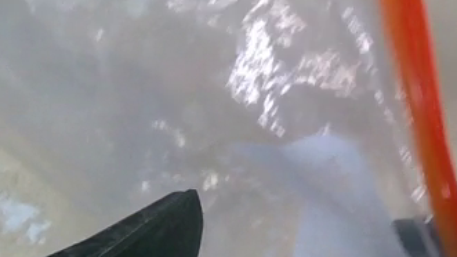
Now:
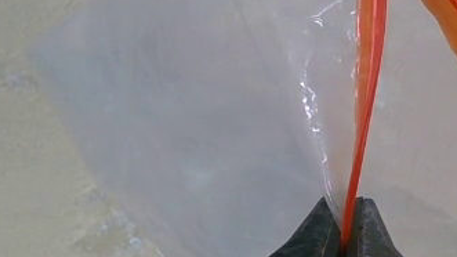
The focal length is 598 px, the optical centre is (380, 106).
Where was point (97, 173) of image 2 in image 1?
out of view
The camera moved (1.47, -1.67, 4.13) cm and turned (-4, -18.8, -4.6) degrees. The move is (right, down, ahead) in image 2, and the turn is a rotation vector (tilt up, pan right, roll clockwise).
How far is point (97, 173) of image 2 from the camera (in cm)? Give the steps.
Same point in image 1: out of view, so can't triangulate
Depth by eye ≈ 33.4 cm
